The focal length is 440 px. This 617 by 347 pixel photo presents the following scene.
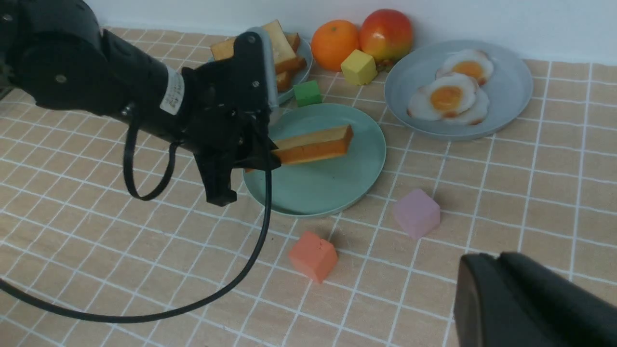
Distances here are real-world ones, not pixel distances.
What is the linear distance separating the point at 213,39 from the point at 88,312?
0.512 metres

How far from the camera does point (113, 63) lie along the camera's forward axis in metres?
0.307

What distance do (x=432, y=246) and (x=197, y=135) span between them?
26.5 cm

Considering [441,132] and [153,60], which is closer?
[153,60]

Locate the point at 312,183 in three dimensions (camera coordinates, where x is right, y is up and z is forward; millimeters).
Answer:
(-6, -3, 546)

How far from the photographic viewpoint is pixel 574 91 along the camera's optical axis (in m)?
0.557

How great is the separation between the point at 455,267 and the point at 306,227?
0.559ft

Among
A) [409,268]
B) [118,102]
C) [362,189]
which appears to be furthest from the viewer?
[362,189]

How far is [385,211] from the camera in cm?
50.4

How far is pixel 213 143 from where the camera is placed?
0.387m

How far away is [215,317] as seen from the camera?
0.467 m

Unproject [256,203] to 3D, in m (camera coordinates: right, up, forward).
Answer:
(-0.077, -0.027, 0.550)

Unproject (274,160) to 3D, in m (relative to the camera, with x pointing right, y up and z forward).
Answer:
(-0.050, 0.024, 0.497)

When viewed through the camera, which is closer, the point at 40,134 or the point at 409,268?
the point at 409,268

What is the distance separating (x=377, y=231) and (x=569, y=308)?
40.6 cm

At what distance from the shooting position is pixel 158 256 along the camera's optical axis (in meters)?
0.532

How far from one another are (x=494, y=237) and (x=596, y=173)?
0.140m

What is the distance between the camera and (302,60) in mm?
667

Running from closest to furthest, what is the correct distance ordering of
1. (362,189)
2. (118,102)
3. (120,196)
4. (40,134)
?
(118,102)
(362,189)
(120,196)
(40,134)

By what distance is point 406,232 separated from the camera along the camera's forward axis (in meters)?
0.479

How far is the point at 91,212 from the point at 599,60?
70.9 cm

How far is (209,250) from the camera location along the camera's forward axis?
520mm
